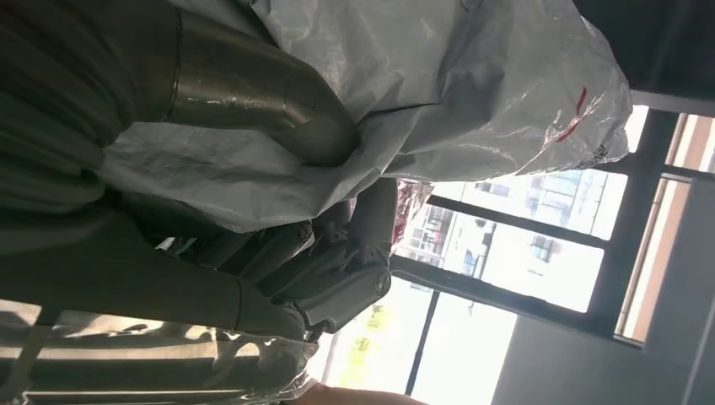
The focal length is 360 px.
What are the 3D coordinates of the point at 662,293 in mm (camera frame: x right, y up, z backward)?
(2101, -590, -2466)

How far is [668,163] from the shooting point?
2.61 m

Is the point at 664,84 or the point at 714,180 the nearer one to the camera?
the point at 664,84

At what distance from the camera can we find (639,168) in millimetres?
2648

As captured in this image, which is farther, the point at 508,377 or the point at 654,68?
the point at 508,377

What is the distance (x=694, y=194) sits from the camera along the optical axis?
2.53m

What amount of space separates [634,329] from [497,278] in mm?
926

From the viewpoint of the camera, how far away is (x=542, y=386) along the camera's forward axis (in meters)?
2.36

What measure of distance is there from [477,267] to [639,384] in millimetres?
1217

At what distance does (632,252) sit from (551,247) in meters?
0.51

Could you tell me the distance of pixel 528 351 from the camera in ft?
7.95

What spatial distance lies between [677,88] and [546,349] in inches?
100.10

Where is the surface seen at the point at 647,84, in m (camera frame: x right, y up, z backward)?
(0.255, 0.107, -0.314)

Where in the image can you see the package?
(438, 110)

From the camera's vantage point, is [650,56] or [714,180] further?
[714,180]

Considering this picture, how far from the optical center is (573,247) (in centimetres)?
274.0

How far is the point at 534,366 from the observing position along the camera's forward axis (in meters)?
2.39

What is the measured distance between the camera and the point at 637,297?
249.9 centimetres
